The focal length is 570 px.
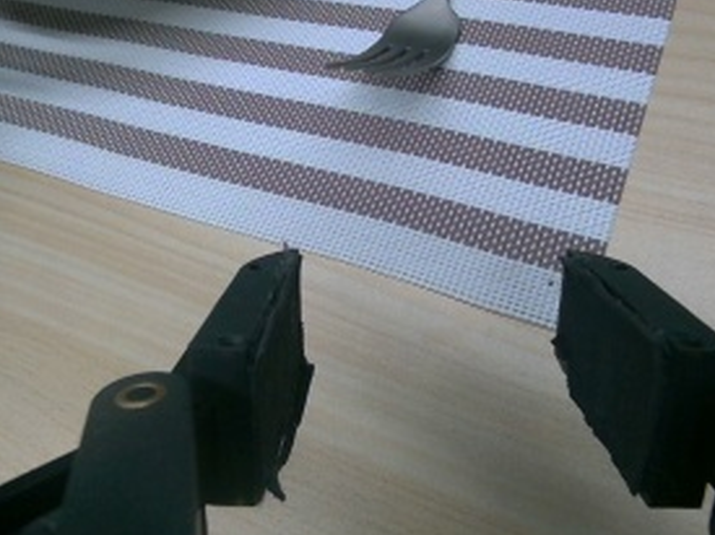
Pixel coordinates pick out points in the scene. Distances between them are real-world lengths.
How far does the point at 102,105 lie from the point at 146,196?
4.8cm

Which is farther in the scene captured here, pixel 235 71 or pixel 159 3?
pixel 159 3

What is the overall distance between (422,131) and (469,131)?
14 millimetres

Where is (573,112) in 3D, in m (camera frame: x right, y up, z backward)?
(0.061, 0.044, -0.156)

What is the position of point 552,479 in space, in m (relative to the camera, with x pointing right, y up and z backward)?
(0.041, -0.044, -0.118)

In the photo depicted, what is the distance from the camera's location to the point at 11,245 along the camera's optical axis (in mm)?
180

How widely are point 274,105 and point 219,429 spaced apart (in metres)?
0.13

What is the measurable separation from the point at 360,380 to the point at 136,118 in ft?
0.40

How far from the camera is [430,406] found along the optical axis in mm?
130

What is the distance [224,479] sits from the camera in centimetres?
7.2

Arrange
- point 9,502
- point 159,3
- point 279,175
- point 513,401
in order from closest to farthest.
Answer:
1. point 9,502
2. point 513,401
3. point 279,175
4. point 159,3

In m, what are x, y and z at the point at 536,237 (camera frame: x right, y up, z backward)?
(0.046, 0.008, -0.142)

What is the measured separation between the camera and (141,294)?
16.1 cm

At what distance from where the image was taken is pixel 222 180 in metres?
0.17

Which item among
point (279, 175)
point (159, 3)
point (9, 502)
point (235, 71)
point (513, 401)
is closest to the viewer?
point (9, 502)

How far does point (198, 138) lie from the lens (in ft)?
0.60

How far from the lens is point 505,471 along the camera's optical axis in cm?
12.0

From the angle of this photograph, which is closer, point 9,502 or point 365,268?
point 9,502

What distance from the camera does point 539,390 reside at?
12.6 cm

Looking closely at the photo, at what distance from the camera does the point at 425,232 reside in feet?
0.49

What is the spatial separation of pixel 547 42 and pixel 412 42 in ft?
0.14

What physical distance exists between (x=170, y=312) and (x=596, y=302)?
0.11 m

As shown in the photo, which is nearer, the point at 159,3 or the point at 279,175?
the point at 279,175
